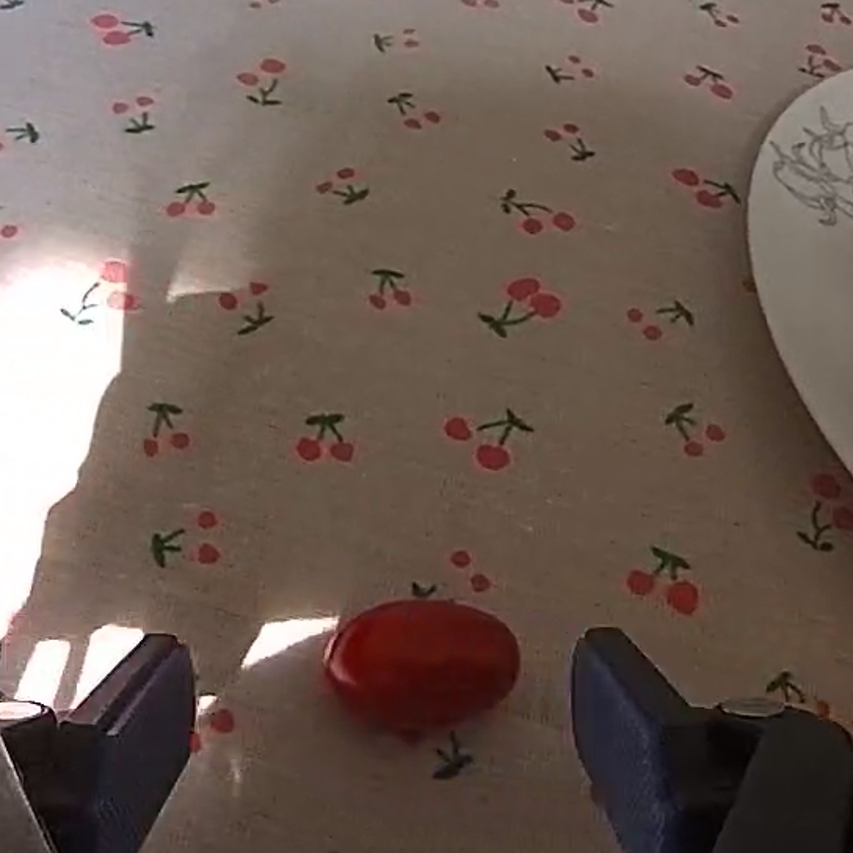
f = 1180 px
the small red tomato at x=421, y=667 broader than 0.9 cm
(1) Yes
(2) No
1
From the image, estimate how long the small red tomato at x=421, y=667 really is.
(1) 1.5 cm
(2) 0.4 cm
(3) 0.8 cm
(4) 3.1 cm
4
